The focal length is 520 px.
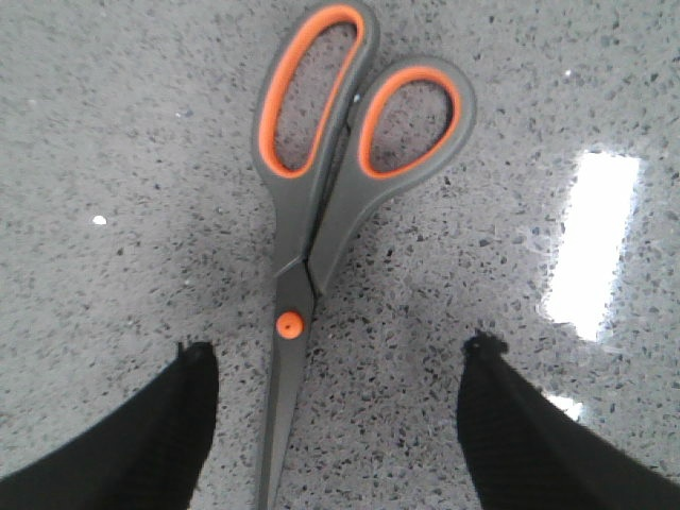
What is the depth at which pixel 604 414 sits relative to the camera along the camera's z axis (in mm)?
181

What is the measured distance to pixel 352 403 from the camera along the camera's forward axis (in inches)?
7.90

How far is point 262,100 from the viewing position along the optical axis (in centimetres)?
19.8

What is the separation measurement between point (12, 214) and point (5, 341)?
0.056 m

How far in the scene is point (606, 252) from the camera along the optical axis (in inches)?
7.13

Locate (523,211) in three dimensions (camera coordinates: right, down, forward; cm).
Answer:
(6.5, -0.8, 18.7)

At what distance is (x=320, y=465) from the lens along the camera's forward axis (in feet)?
0.667

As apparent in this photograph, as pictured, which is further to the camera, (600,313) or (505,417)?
(600,313)

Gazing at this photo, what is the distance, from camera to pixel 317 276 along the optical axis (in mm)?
196

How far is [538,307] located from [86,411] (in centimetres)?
18.8

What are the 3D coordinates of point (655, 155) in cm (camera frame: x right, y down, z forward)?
(10.6, -2.6, 17.8)

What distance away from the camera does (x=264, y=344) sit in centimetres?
20.9

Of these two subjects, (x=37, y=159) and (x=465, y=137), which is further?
(x=37, y=159)

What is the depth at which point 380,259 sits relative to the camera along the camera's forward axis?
0.199 m

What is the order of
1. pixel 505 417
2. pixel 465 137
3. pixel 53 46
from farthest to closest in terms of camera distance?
pixel 53 46 > pixel 465 137 > pixel 505 417

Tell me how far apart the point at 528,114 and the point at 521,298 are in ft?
0.214

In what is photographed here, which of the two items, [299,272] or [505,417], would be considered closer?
[505,417]

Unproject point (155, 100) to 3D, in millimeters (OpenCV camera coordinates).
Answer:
(-77, -55, 218)

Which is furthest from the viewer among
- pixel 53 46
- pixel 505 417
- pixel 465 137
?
pixel 53 46

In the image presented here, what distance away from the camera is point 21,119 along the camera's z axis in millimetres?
232

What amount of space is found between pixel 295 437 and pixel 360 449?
26 millimetres
